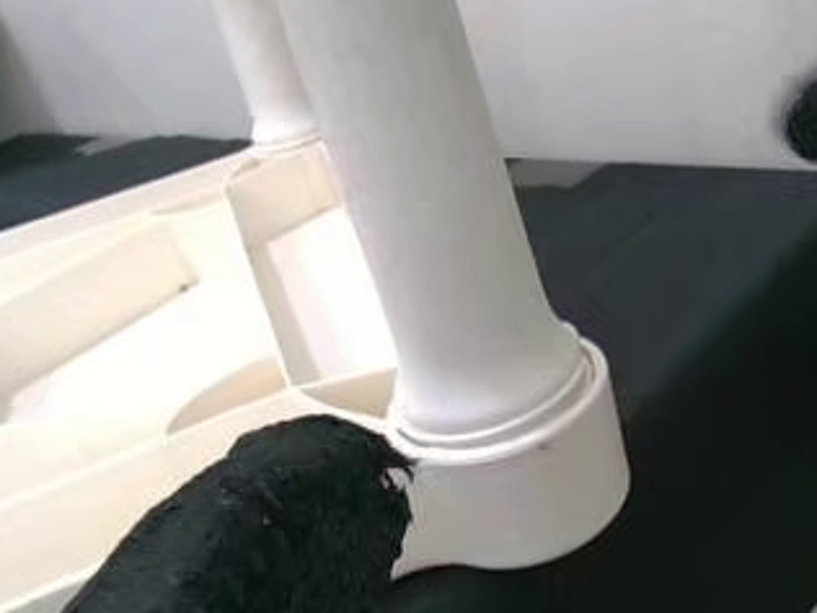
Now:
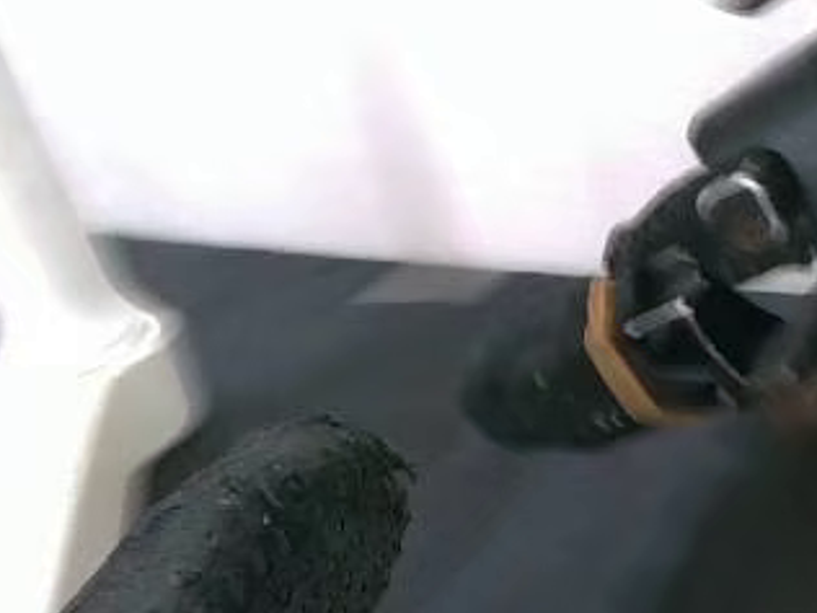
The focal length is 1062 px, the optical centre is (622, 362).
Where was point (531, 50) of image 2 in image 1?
out of view
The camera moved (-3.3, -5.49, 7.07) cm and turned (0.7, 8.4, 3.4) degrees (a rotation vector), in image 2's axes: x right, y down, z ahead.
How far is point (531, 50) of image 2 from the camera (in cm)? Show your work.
Match in image 1: out of view, so can't triangulate
Depth by eye: about 43.1 cm
